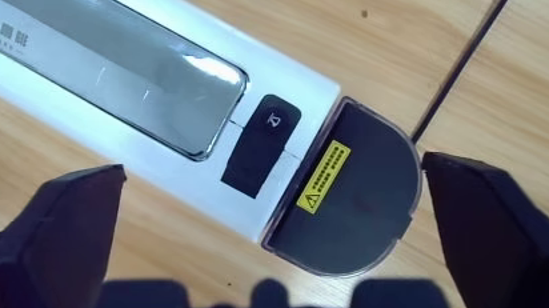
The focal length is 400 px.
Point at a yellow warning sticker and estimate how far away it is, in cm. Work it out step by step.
Position in the image: (327, 171)
Edge pixels: (305, 208), (342, 144)
Size in pixels = sqrt((342 - 305)**2 + (208 - 144)**2) = 74 px
Real size ~ 4.5 cm
Distance = focal length * real size / size in pixels = 400 * 4.5 / 74 = 24.3 cm
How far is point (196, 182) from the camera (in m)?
0.197
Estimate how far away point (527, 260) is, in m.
0.075
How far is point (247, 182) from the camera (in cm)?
18.8
